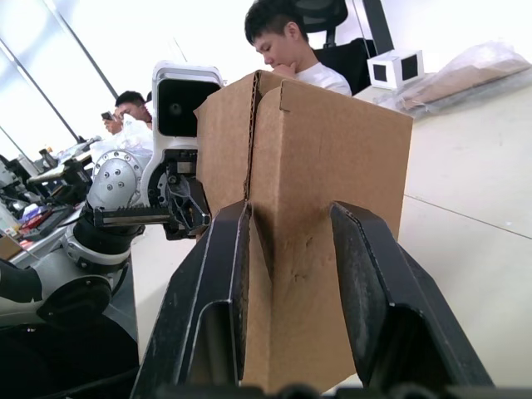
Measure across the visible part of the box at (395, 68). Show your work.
Real span ≈ 11.9 cm
Edges: (370, 72), (423, 65)
Span in the image = sqrt((423 - 370)^2 + (72 - 65)^2) = 53 px
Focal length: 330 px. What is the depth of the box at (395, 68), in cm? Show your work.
Distance = focal length * real span / span in the image = 330 * 11.9 / 53 = 74.1 cm
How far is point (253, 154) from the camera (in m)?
0.104
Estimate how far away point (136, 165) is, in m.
0.319
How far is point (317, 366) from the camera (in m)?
0.110
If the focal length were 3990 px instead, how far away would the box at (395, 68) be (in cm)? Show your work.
Distance = focal length * real span / span in the image = 3990 * 11.9 / 53 = 895.9 cm
